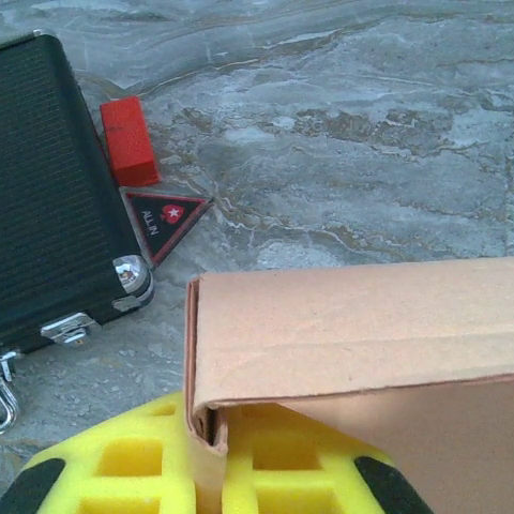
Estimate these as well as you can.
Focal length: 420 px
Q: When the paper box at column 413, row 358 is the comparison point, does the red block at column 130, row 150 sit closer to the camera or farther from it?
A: farther
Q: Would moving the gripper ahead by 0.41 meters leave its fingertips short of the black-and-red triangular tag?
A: no
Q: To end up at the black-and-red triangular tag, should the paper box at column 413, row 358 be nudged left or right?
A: left
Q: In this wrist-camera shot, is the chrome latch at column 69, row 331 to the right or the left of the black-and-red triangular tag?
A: left
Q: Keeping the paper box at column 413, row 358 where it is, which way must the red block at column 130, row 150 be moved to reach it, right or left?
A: right
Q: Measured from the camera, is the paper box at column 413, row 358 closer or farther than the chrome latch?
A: closer
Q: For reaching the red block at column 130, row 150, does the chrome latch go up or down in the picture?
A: up
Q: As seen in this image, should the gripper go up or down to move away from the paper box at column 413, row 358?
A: down
